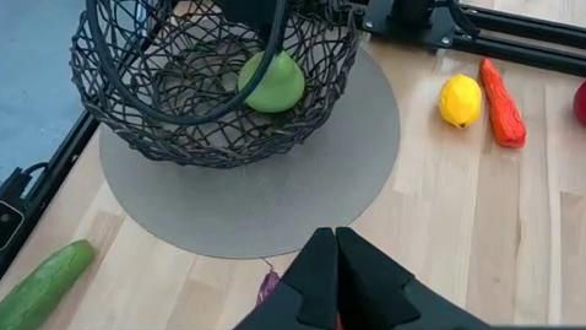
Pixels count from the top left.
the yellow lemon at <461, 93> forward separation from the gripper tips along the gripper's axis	38.2 cm.
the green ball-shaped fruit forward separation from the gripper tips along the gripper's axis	35.1 cm.
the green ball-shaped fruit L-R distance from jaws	Left: 3.2 cm.
